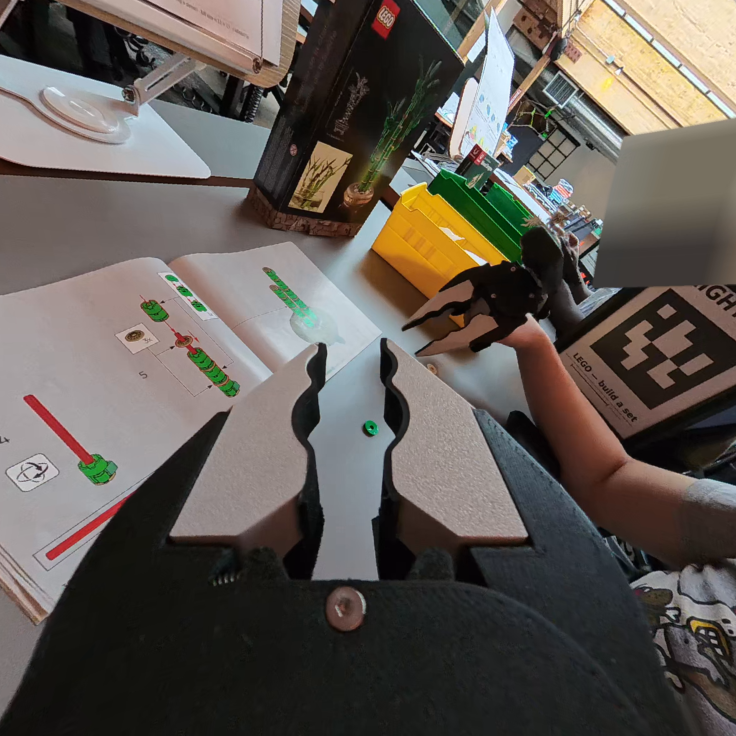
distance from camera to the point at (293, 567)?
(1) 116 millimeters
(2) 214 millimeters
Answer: 2
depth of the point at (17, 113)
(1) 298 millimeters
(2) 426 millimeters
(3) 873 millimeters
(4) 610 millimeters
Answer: 1
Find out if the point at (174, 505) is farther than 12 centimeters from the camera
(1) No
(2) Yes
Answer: 1
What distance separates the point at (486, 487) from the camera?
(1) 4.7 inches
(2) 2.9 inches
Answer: 2
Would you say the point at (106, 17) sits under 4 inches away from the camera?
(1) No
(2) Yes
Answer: 1
